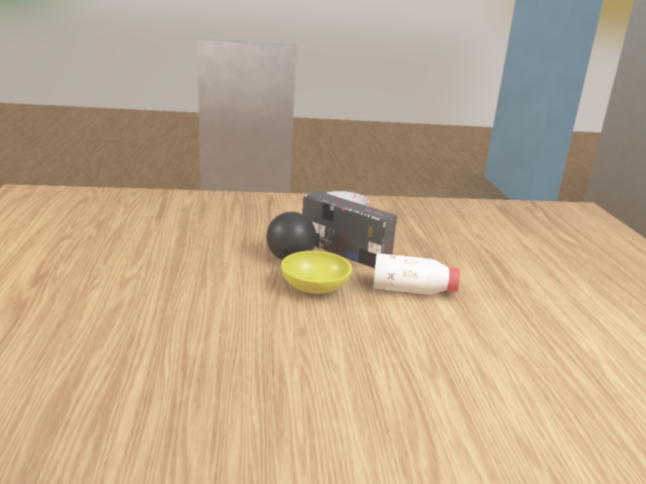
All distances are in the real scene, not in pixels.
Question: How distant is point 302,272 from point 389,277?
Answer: 11.2cm.

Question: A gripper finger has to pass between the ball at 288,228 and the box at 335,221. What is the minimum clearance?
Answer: 2.3cm.

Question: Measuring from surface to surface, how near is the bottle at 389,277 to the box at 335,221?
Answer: 2.5cm.

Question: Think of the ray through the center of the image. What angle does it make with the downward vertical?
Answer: 66°.

